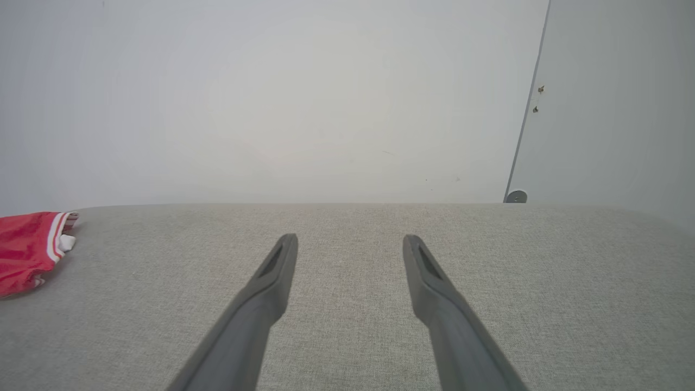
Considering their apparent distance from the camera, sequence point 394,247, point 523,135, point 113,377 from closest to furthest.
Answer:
point 113,377
point 394,247
point 523,135

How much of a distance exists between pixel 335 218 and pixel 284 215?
77 mm

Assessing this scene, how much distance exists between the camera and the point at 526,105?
483mm

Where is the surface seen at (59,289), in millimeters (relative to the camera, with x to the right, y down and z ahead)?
(-329, 108, 293)

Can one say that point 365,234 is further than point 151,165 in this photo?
No

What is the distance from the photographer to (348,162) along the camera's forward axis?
1.891ft

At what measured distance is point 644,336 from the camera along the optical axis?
194 millimetres

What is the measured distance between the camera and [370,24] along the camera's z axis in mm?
454

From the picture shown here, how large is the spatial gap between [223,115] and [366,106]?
299 millimetres

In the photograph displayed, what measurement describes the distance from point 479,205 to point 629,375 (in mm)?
238

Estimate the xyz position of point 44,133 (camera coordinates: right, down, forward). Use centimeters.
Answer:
(-76.1, -15.5, 64.1)

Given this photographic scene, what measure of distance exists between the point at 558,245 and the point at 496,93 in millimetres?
305

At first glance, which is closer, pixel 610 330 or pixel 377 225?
pixel 610 330

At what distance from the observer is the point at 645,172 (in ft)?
1.811

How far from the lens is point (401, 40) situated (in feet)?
1.507

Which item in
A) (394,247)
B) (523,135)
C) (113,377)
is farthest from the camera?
(523,135)

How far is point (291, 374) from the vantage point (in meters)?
0.191

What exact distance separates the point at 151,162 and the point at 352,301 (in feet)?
2.113

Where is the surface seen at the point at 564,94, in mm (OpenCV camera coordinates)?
(424, -195, 509)

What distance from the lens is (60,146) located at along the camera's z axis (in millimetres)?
652

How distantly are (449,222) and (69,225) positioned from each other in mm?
576

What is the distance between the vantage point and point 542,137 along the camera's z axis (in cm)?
55.2

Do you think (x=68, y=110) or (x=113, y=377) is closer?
(x=113, y=377)
